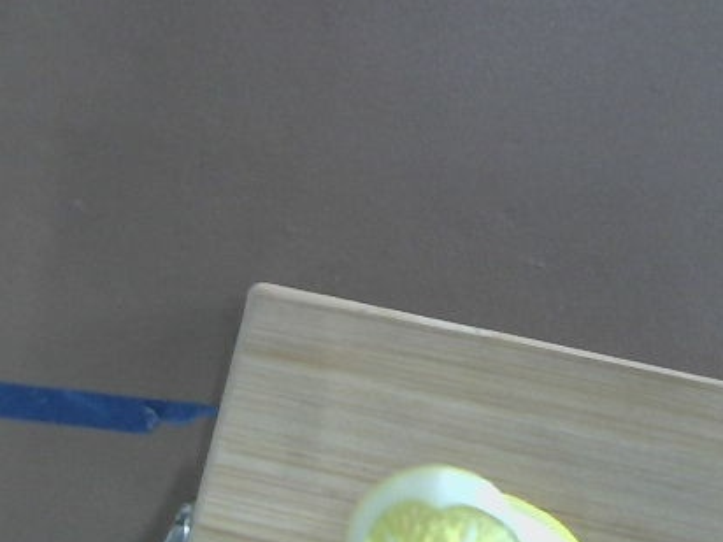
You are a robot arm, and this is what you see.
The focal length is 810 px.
> The spot at pixel (320,114) or the spot at pixel (497,444): which one is nearer the camera?
the spot at pixel (497,444)
> Quick check: how far is the spot at pixel (320,114) from the spot at pixel (497,444)?
4.4 in
> From the viewpoint of this shot, is the spot at pixel (81,130) under 20 in away? (yes/no)
yes
